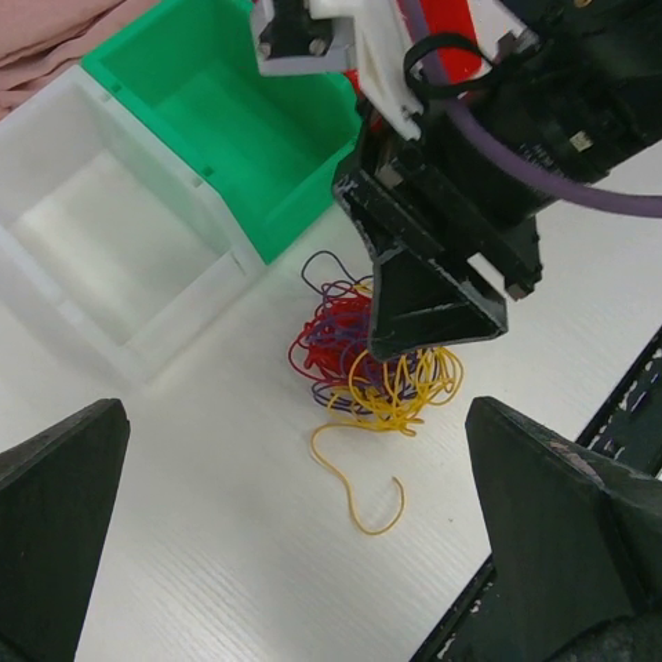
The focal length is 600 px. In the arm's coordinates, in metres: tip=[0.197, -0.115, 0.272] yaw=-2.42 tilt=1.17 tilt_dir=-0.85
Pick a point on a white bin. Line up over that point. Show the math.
White bin: pixel (109, 221)
Where the gripper would land: (298, 472)
Offset right in the image ~ -0.142 m
Offset up in the image ~ 0.186 m
Image right, in the arm's axes = (cos(yaw), sin(yaw)) = (cos(-2.42), sin(-2.42)) = (-0.751, -0.661)
Image up, in the arm's axes = (-sin(yaw), cos(yaw)) = (0.661, -0.751)
Move = offset right * image right + offset up * image up = -0.142 * (-0.751, -0.661) + 0.186 * (0.661, -0.751) = (0.230, -0.046) m
New position = tip + move = (0.197, -0.115) + (0.230, -0.046) = (0.427, -0.161) m
Length of the move = sqrt(0.230**2 + (-0.046)**2) = 0.235 m
Lined up before moving (within 0.02 m)? 0.235 >= 0.02, so no
